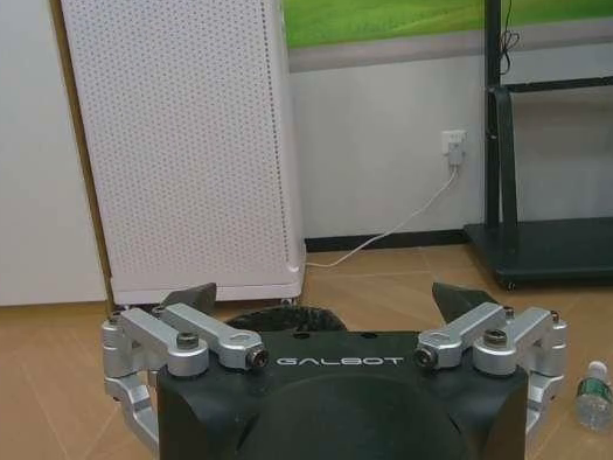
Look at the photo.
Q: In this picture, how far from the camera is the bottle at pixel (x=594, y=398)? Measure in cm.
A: 82
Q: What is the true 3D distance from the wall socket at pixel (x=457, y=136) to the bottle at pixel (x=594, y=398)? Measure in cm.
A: 99
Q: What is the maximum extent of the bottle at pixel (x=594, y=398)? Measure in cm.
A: 14
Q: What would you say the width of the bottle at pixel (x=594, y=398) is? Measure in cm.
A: 6
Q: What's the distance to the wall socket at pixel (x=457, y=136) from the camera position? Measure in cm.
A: 164
